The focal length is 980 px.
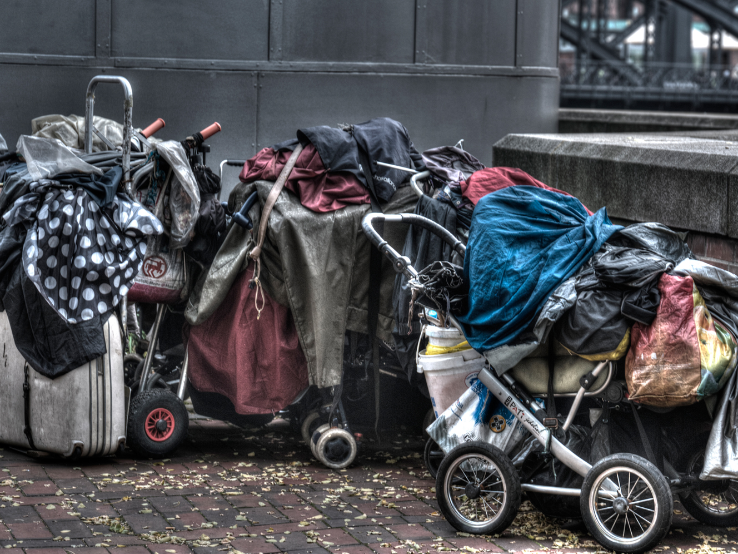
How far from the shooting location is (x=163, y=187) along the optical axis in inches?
214

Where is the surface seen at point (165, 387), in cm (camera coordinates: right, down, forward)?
(-122, 66, 583)

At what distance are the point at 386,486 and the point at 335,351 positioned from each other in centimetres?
77

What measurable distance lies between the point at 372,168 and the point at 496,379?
60.3 inches

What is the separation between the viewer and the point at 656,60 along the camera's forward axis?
50288 mm

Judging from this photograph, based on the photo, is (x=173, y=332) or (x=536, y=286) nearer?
(x=536, y=286)

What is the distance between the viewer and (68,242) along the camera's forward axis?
4995 millimetres

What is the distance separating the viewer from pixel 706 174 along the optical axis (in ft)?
16.1

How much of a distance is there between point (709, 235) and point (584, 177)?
1095 mm

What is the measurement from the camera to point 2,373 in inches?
208

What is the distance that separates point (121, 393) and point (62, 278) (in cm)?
70

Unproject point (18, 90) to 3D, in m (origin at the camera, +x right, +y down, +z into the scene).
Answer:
(-2.70, -1.43, 7.47)

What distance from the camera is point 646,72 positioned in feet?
116

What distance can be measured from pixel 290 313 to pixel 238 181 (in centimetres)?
294

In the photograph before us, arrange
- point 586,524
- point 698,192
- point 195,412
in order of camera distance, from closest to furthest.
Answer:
1. point 586,524
2. point 698,192
3. point 195,412

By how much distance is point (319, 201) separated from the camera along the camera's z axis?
207 inches

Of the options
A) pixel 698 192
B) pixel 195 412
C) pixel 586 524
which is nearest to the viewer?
pixel 586 524

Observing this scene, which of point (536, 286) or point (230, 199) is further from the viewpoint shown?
point (230, 199)

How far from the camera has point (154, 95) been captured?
7.64 meters

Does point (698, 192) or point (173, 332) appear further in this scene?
point (173, 332)

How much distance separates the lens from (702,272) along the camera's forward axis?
4.17 metres

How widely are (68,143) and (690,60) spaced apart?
5056cm

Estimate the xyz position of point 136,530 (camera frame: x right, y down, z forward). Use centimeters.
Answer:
(-103, 113, 432)
